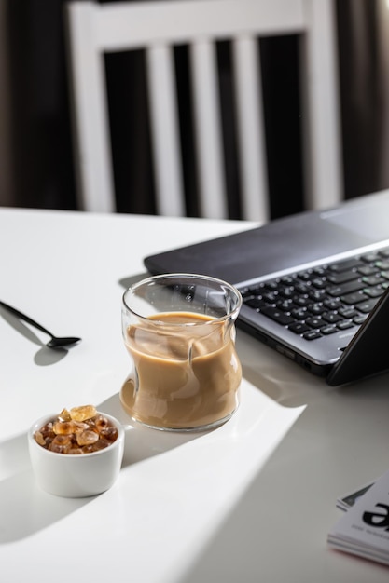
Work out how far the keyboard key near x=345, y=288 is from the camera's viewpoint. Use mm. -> The camera is 1165 mm from the keyboard key near x=345, y=288.
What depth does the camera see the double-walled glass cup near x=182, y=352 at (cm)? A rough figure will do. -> Looks like 100 cm.
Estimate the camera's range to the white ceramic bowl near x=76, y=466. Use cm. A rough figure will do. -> Depth: 93 cm.
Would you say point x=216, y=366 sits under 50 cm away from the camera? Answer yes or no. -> No
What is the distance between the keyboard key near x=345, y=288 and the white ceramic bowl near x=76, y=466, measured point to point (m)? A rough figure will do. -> I'd say 0.33 m.
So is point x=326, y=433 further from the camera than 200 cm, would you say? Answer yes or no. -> No
